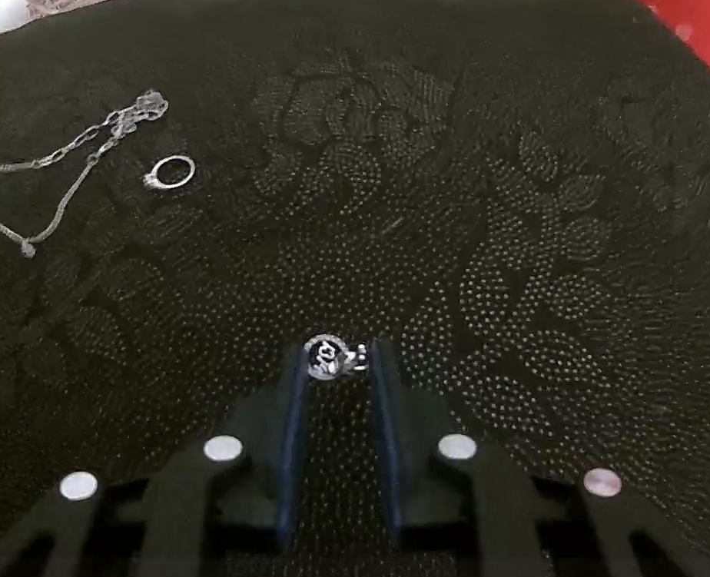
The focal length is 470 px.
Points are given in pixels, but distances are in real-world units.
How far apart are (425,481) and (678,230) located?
0.540 feet

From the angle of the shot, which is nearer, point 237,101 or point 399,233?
point 399,233

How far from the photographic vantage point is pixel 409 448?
85 mm

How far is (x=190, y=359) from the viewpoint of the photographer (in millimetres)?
150

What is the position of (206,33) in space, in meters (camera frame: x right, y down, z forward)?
(-0.088, -0.149, 0.239)

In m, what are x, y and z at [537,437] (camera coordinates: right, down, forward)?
(0.057, 0.047, 0.135)

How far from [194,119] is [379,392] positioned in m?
0.164

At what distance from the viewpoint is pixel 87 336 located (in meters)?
0.154

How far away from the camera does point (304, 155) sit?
0.189m

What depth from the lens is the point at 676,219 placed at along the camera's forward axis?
169mm

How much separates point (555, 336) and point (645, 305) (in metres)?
0.042

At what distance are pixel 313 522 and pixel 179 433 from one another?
0.164 ft

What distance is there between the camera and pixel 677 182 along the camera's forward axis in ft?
0.585

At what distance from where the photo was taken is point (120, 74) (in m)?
0.225

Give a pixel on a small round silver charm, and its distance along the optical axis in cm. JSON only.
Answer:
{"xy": [327, 356], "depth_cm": 14.5}

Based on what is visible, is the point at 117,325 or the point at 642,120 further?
the point at 642,120

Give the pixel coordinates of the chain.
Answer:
(144, 108)

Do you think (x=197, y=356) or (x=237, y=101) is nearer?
(x=197, y=356)

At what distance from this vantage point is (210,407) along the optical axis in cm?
14.2
